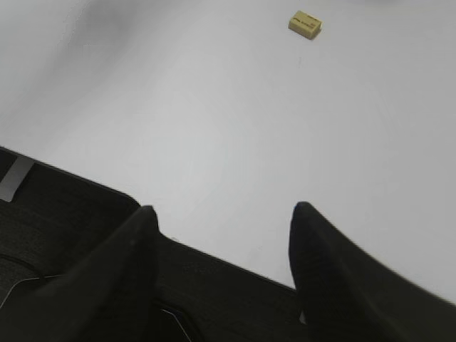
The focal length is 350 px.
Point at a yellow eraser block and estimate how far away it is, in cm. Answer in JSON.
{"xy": [303, 24], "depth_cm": 39.7}
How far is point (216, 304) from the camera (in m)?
0.956
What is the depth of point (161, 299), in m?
0.964
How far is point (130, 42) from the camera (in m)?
0.407
